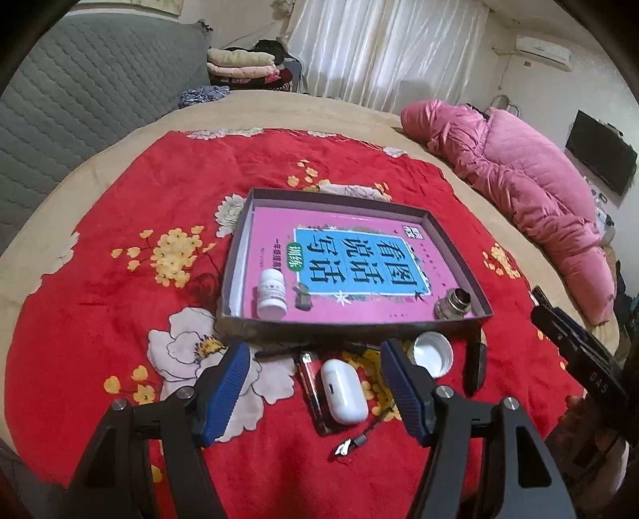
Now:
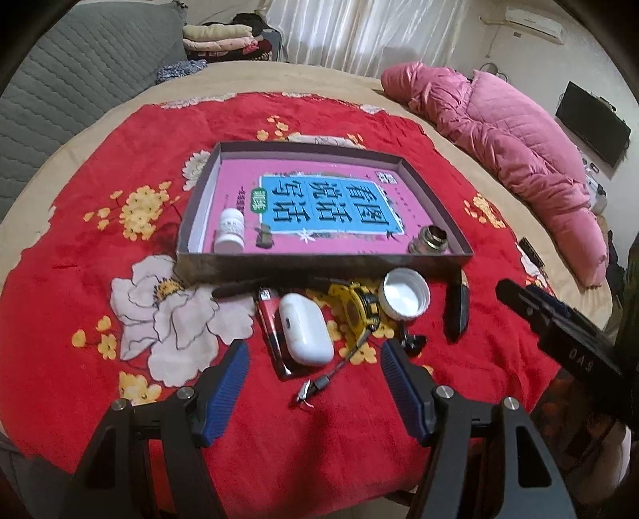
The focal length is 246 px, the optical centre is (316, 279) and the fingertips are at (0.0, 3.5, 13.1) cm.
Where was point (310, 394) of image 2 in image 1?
[349, 450]
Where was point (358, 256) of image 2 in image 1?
[391, 322]
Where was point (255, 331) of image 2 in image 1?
[296, 392]
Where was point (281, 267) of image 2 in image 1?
[321, 332]
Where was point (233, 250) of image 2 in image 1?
[278, 316]
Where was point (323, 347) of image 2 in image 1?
[360, 407]
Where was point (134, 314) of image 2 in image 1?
[177, 371]
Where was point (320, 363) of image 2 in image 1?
[357, 422]
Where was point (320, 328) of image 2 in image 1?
[357, 388]
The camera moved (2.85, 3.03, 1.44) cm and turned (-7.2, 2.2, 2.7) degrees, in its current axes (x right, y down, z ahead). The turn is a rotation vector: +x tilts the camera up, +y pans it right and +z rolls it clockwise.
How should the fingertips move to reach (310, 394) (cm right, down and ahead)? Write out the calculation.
In image 1: (349, 450)
Lens distortion: too large to triangulate
Estimated depth ≈ 15.1 cm
Right of the camera ≈ -0.4 cm
Down from the camera ≈ 7.7 cm
From the fingertips = (right, down, depth) − fingertips = (-0.4, 7.7, 15.1) − (0.0, 3.5, 13.1) = (-0.4, 4.2, 2.0) cm
Between the fingers? no
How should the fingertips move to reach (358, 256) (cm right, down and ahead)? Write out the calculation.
In image 1: (391, 322)
Lens distortion: too large to triangulate
Estimated depth ≈ 20.4 cm
Right of the camera = (x − centre x) × depth / focal length = (358 − 316) × 20.4 / 246 = 3.5 cm
Down from the camera = (y − centre y) × depth / focal length = (256 − 279) × 20.4 / 246 = -1.9 cm
From the fingertips = (right, down, depth) − fingertips = (3.5, -1.9, 20.4) − (0.0, 3.5, 13.1) = (3.5, -5.4, 7.3) cm
Between the fingers? no
